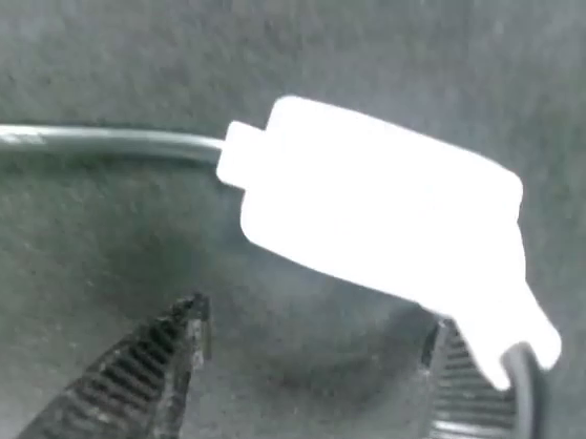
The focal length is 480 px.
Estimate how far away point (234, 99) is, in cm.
10.4
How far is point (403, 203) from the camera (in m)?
0.103
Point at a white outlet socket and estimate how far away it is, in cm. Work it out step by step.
Position in the image: (376, 225)
Edge pixels: (367, 287), (451, 145)
Apparent span = sqrt((451 - 367)^2 + (287 - 145)^2) = 165 px
True span: about 3.6 cm
Depth = focal length * true span / apparent span = 480 * 3.6 / 165 = 10.5 cm
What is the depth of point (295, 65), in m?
0.101
